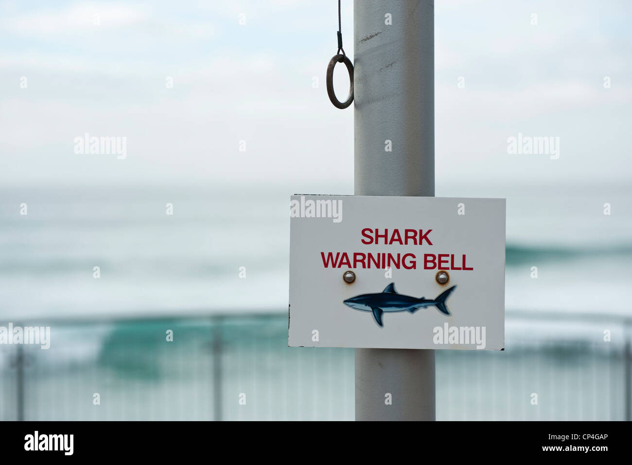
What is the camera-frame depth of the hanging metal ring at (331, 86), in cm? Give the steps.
Edge pixels: (340, 53), (340, 109)
Physical size parallel to the image plane ≈ 15.5 cm
Apparent size = 109 - 53 = 56 px
Focal length ≈ 650 px
Depth = focal length · physical size / apparent size = 650 · 15.5 / 56 = 179.9 cm
